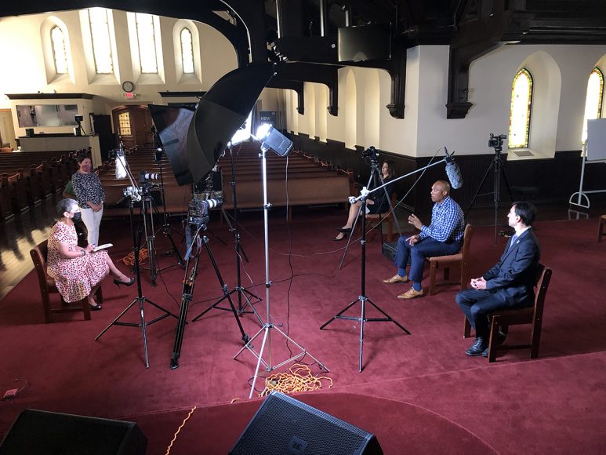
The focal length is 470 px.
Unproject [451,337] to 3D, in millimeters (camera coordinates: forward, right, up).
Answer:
(3822, 1211, -900)

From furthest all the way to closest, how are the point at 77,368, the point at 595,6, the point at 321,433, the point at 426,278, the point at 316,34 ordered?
the point at 316,34 > the point at 595,6 > the point at 426,278 > the point at 77,368 > the point at 321,433

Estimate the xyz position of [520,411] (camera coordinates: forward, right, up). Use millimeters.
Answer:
(2533, 1180, -996)

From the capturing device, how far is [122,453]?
162cm

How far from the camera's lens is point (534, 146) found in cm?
895

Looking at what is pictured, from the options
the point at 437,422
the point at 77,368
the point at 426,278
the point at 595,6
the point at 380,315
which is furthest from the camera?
the point at 595,6

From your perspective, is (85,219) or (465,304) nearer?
(465,304)

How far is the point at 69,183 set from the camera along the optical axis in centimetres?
586

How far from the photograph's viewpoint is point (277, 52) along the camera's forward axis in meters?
7.62

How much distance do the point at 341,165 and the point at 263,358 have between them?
9360 mm

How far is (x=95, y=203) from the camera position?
18.2ft

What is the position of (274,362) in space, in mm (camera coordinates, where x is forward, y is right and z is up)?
(3494, -211, -1004)

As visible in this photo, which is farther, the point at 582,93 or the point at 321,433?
the point at 582,93

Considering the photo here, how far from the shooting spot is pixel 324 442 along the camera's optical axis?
1.67m

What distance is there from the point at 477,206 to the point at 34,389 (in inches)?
281

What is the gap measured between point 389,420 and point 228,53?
18.5 m

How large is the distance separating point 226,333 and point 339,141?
364 inches

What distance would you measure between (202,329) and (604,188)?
27.3 feet

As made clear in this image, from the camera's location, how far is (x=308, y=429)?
5.67ft

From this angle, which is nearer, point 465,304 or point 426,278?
point 465,304

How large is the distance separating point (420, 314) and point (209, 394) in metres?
2.05

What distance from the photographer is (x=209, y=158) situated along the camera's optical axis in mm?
2395

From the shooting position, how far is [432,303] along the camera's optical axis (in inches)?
176
